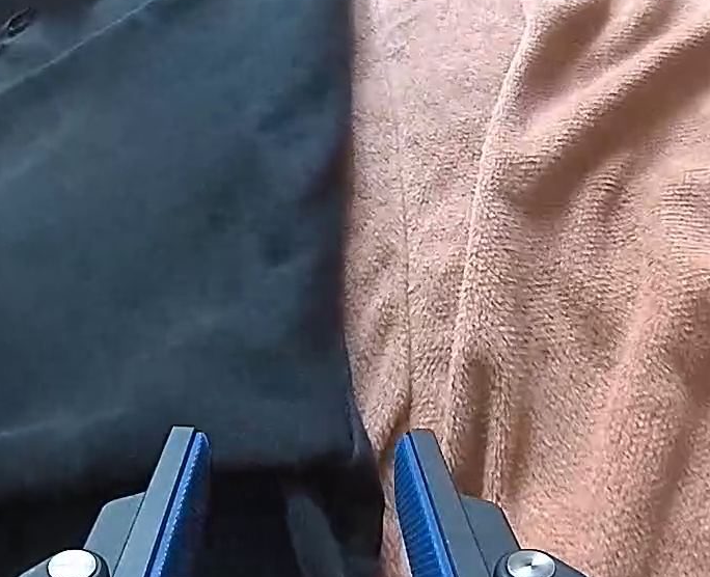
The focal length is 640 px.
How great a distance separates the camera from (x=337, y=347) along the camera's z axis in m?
0.21

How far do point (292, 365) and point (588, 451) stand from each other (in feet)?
0.31

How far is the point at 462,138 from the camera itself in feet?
0.78

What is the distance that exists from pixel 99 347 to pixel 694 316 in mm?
196

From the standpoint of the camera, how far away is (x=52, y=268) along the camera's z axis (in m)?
0.24

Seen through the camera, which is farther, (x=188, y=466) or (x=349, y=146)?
(x=349, y=146)

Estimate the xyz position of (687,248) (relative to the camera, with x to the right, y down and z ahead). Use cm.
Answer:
(10.7, -1.3, 19.4)

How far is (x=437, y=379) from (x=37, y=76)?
24.7cm

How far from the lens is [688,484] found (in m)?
0.16

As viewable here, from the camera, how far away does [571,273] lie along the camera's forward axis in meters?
0.20

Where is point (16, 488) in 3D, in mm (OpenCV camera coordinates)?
(-111, 66, 190)

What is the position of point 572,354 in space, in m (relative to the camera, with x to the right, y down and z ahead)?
(0.065, 0.020, 0.190)

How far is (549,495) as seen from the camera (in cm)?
17.4

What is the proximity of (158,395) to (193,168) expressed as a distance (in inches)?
3.67

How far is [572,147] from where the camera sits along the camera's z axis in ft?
0.72

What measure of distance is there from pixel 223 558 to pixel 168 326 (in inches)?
3.18

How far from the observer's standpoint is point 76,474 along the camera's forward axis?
0.19 metres

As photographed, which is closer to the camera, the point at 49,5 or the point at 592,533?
the point at 592,533

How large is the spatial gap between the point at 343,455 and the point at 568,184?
11.6 cm

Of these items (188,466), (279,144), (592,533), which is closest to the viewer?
(188,466)

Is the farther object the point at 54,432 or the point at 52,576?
the point at 54,432

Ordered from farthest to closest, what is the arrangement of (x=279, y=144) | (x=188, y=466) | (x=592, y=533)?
(x=279, y=144)
(x=592, y=533)
(x=188, y=466)

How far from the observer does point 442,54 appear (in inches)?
10.37
